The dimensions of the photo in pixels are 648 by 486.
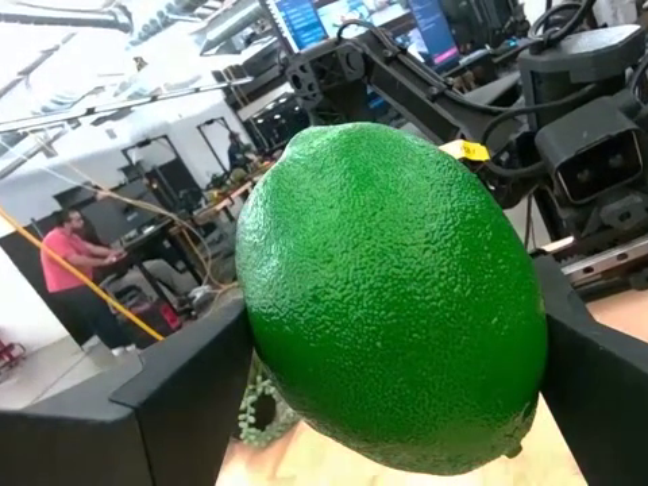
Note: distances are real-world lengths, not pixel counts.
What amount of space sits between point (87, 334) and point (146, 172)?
1.927 metres

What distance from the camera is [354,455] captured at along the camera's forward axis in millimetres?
499

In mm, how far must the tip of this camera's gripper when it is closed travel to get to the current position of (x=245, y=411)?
549

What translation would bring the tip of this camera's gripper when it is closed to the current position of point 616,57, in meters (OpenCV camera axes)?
(0.176, -0.142, 0.167)

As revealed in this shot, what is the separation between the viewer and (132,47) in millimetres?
4839

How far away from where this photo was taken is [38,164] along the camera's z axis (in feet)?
14.989

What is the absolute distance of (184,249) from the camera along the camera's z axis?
16.491 ft

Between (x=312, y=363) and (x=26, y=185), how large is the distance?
539.8cm

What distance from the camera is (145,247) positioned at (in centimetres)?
475.1

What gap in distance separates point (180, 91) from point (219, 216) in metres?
1.497

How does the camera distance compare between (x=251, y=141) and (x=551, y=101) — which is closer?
(x=551, y=101)

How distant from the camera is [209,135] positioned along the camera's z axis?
17.297ft

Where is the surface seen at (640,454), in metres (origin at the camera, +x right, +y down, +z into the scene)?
(0.050, 0.034, 0.066)

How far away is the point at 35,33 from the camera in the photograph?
4.270m

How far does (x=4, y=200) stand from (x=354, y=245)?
5.408m

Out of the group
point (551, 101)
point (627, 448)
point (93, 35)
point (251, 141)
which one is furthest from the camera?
point (251, 141)

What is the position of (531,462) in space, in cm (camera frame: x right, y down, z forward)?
(18.5, 19.6, 37.7)

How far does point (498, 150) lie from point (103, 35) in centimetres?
542.5

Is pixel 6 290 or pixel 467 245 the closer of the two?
pixel 467 245

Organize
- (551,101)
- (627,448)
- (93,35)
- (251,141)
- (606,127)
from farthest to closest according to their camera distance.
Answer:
1. (251,141)
2. (93,35)
3. (551,101)
4. (606,127)
5. (627,448)

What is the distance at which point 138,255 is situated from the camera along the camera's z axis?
4.683 metres

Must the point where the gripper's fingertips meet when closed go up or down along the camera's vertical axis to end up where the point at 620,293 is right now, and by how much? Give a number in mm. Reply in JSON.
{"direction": "down", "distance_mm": 41}

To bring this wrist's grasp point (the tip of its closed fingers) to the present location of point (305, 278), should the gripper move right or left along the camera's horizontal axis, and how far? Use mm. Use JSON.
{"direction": "left", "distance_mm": 19}

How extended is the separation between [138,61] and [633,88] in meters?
5.452

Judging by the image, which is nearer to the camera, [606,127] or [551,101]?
[606,127]

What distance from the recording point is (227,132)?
17.542 feet

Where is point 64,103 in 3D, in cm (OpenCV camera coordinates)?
(-268.0, -144.2, 460.8)
